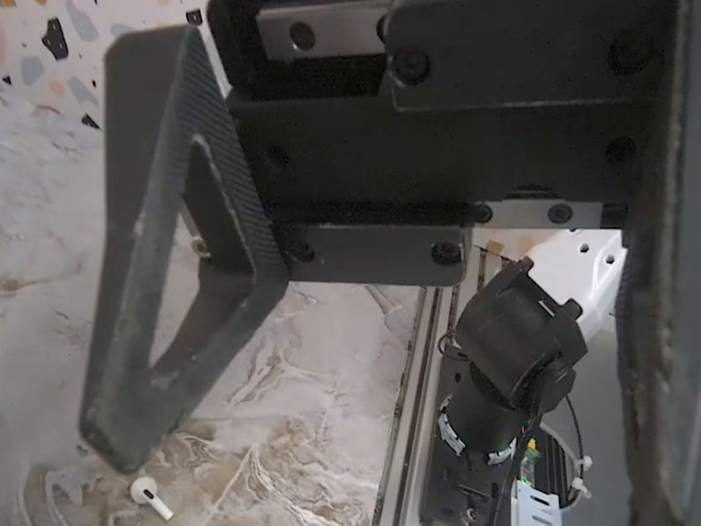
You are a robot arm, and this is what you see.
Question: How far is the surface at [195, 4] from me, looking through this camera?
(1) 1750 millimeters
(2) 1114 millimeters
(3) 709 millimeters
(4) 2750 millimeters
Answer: (3)

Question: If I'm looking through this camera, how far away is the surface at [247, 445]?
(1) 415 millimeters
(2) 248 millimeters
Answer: (1)

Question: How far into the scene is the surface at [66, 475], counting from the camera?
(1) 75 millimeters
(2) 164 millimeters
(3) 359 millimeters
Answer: (3)

